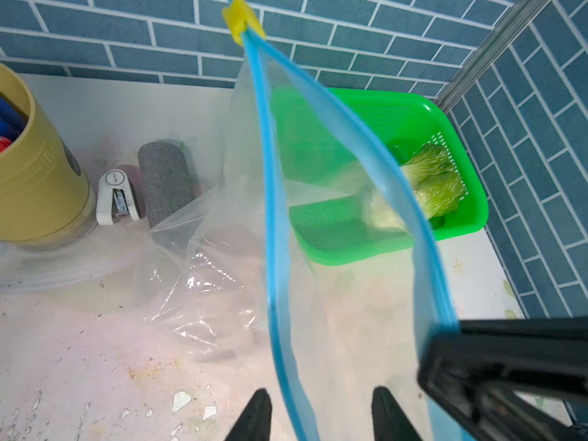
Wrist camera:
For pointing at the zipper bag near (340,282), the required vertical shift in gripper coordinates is down.
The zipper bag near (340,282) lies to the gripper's right.
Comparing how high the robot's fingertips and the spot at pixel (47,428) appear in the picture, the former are higher.
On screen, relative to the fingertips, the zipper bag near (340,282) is higher.
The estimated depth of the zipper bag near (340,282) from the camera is 0.429 meters.
